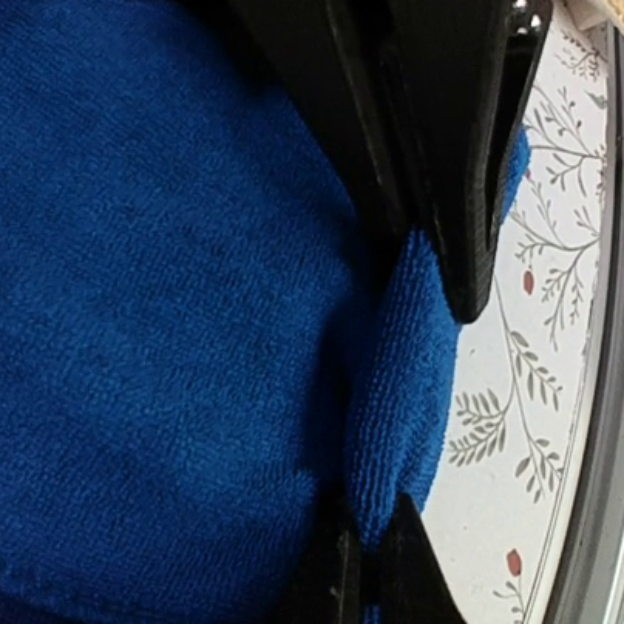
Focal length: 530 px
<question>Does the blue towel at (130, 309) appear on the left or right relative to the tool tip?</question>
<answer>left</answer>
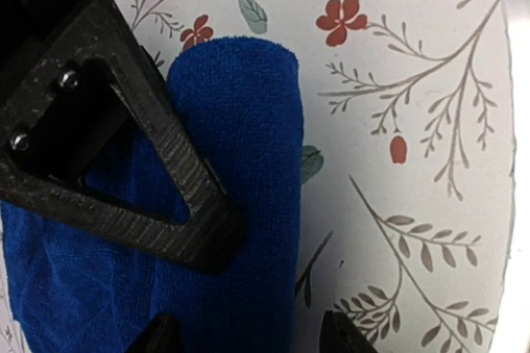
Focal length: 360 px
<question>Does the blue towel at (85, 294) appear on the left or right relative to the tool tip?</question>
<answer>left</answer>
